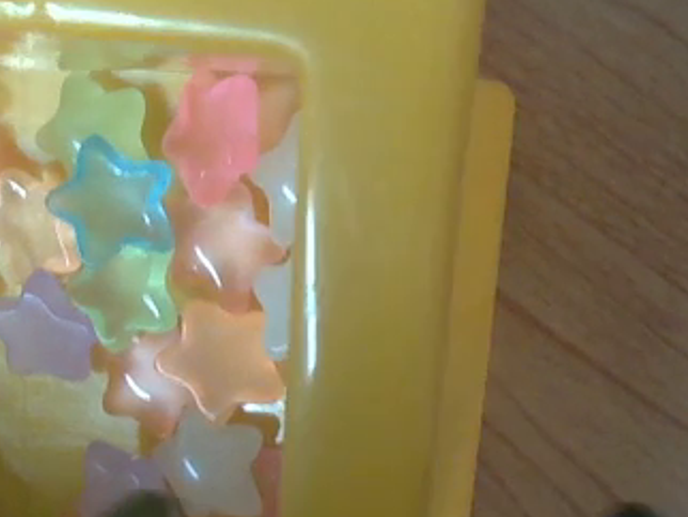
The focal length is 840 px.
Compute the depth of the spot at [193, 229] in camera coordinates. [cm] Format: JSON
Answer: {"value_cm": 13.8}
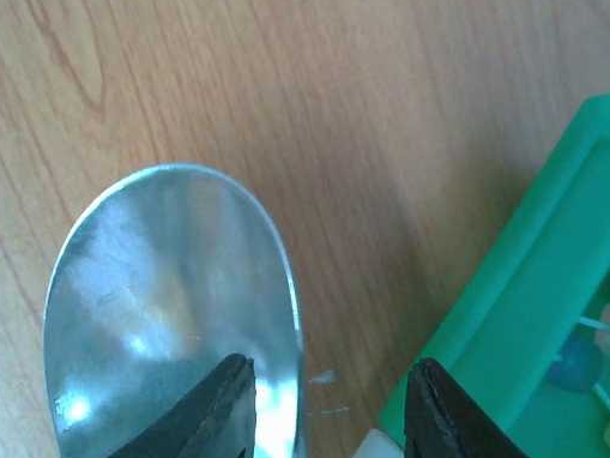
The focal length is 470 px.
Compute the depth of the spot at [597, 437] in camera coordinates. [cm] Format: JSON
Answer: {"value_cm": 17.7}
